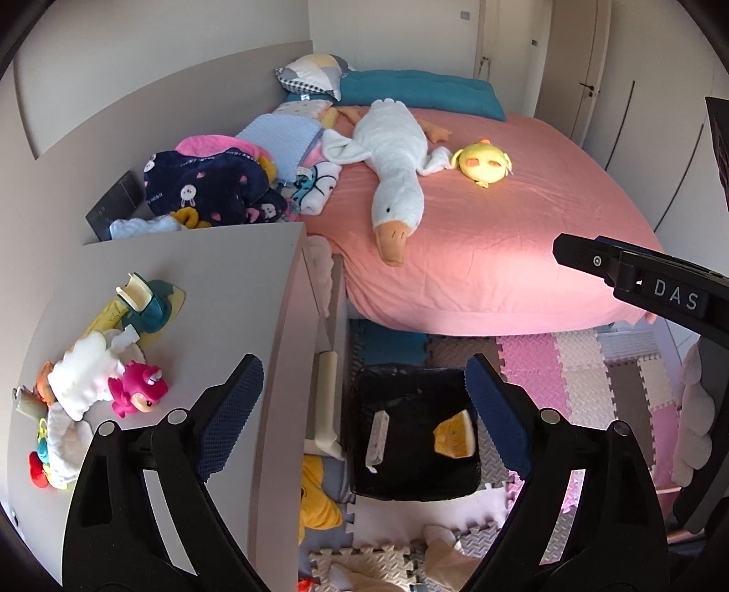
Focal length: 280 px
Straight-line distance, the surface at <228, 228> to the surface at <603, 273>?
About 0.373 m
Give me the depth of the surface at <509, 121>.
About 1.449 m
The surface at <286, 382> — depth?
About 0.258 m
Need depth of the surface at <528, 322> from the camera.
About 0.923 m
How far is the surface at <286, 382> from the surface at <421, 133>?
About 0.972 m
